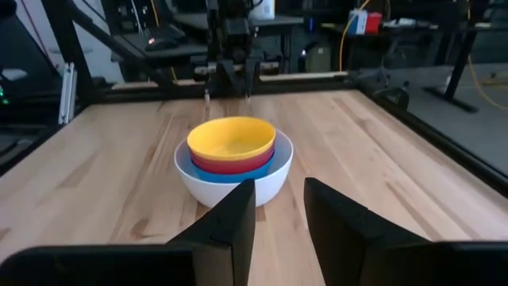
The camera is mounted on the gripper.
The off-center distance of the blue bowl at x=228, y=178 from the gripper centerline is five centimetres to the left.
The gripper's remaining advance to be level with the blue bowl at x=228, y=178 is eighteen centimetres.
